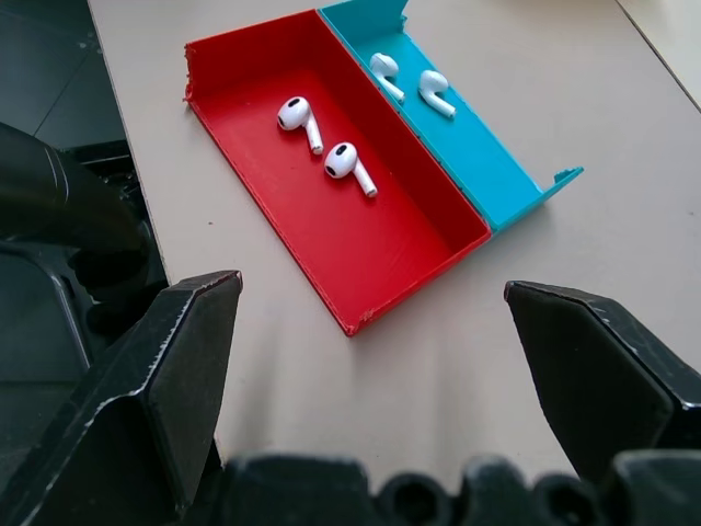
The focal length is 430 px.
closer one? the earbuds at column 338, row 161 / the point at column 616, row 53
earbuds at column 338, row 161

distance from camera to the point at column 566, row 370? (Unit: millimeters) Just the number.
80

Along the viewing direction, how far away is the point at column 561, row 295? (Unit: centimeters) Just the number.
8.1

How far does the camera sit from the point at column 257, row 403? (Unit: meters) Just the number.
0.172

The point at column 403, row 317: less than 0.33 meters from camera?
Yes.

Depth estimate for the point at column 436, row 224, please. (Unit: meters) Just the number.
0.219

